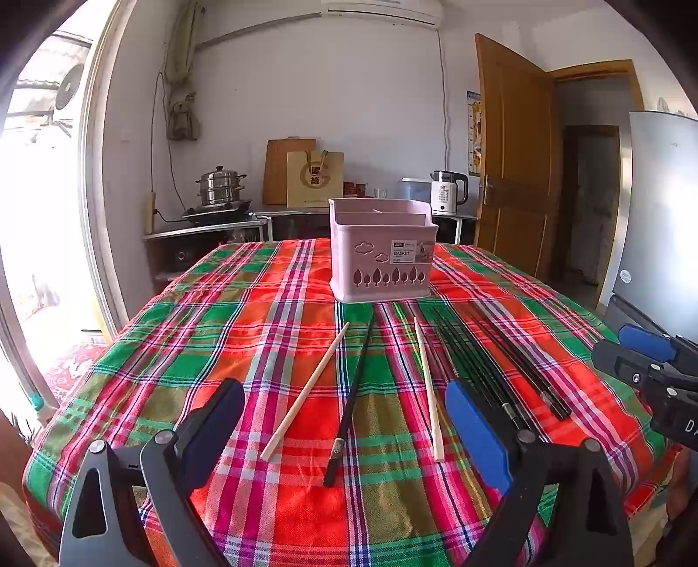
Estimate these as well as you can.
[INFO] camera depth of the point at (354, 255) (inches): 14
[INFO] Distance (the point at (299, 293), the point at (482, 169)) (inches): 54
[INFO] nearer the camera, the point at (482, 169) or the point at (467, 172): point at (482, 169)
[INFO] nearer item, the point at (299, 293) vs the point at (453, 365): point at (453, 365)
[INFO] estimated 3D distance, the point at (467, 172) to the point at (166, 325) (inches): 77
